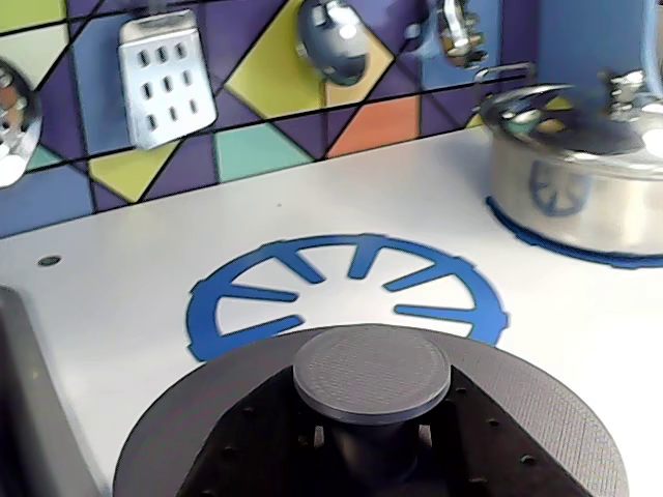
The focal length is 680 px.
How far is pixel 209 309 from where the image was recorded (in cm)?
20.5

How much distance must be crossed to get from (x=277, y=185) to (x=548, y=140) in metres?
0.121

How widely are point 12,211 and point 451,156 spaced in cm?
19.1

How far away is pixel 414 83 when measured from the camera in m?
0.327

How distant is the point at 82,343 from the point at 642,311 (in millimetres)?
163

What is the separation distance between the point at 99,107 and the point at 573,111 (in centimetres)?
18.0

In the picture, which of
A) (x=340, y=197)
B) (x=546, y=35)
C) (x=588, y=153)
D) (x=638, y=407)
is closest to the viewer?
(x=638, y=407)

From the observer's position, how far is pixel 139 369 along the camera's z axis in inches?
7.09

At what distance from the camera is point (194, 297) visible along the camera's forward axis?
212 mm

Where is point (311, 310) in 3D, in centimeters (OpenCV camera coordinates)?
(-1.3, 1.9, 20.2)

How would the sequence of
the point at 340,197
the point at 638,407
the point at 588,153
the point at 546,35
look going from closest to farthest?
the point at 638,407
the point at 588,153
the point at 340,197
the point at 546,35

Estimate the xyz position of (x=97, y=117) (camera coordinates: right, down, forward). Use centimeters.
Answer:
(-10.0, -4.9, 25.8)

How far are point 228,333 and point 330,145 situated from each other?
0.484 feet

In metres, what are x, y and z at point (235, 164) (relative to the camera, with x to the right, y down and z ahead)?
(-0.052, -0.035, 0.297)

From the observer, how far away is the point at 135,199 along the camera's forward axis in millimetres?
279

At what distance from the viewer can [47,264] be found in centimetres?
23.5

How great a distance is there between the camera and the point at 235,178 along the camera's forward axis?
30.0cm

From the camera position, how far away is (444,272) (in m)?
0.220

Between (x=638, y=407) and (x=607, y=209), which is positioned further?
(x=607, y=209)

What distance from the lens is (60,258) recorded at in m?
0.239

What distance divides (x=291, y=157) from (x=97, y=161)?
0.285 feet

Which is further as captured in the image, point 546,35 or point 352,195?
point 546,35

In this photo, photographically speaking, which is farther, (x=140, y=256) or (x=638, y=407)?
(x=140, y=256)
